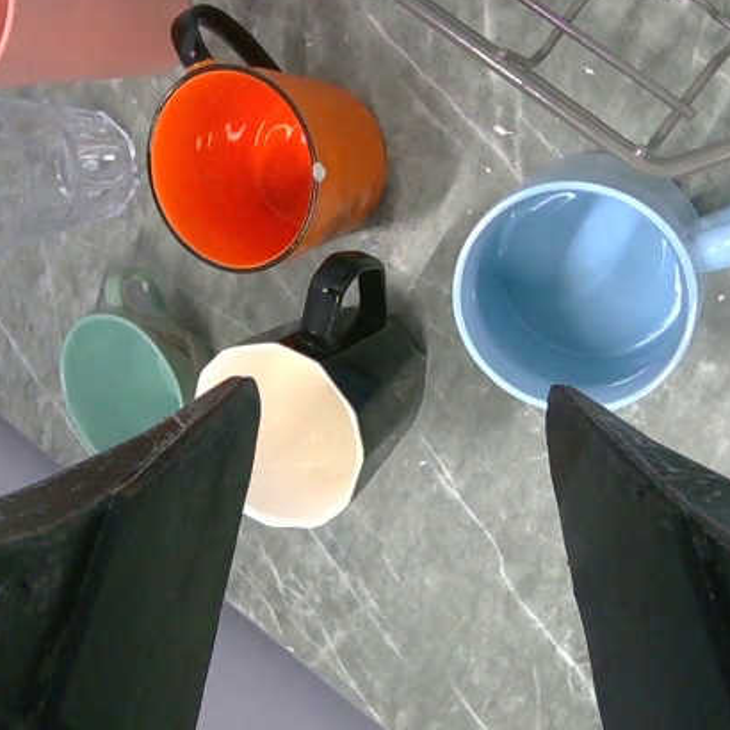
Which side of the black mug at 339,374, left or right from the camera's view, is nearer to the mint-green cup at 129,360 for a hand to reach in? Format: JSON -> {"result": "left"}
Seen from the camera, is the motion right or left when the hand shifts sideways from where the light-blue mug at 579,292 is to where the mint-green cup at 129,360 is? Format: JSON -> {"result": "left"}
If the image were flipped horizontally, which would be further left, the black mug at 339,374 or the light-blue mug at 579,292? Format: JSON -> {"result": "the light-blue mug"}
